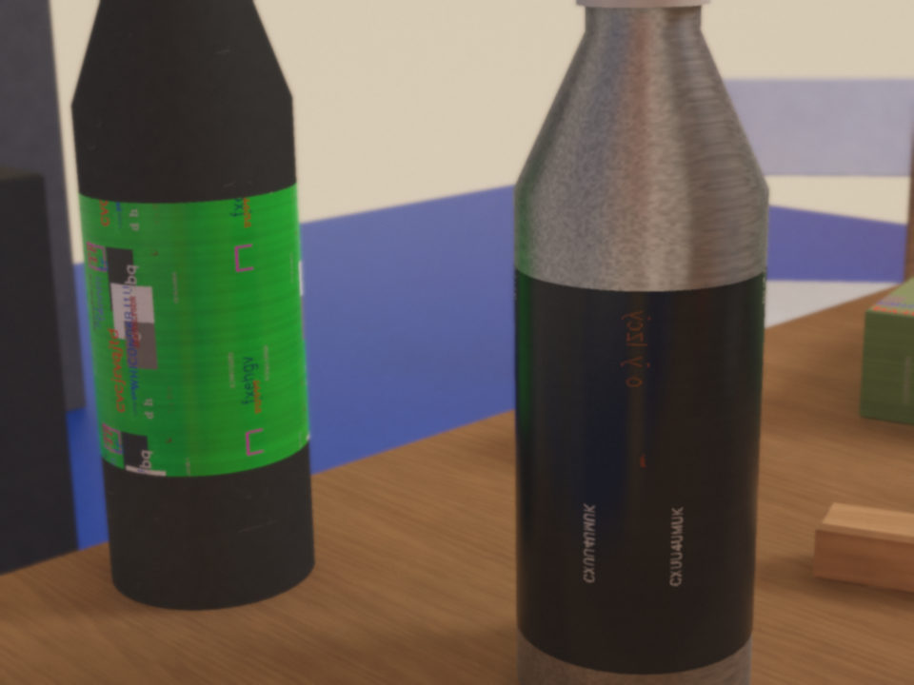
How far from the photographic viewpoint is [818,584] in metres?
0.42

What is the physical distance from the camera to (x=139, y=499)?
40.8cm

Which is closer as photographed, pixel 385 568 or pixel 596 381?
pixel 596 381

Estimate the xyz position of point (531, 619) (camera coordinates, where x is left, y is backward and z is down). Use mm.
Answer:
(-18, -355, 67)

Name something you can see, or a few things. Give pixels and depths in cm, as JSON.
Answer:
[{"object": "bottle", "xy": [638, 362], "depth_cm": 32.2}]

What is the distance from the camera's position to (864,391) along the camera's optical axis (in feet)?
1.84

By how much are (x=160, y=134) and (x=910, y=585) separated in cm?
23.8

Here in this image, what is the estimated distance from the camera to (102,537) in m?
2.87

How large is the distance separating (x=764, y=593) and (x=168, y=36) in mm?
222

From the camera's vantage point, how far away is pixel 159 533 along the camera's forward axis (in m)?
0.41

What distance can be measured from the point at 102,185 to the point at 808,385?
32.6 cm

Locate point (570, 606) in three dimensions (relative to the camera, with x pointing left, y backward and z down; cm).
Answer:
(-2.6, -34.3, 6.1)

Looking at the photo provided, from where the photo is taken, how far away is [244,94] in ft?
1.26

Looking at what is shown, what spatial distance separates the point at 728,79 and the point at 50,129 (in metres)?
1.62

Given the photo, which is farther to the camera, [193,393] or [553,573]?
[193,393]

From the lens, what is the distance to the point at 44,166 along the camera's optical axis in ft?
11.36

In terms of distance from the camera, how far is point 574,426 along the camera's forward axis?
1.086ft
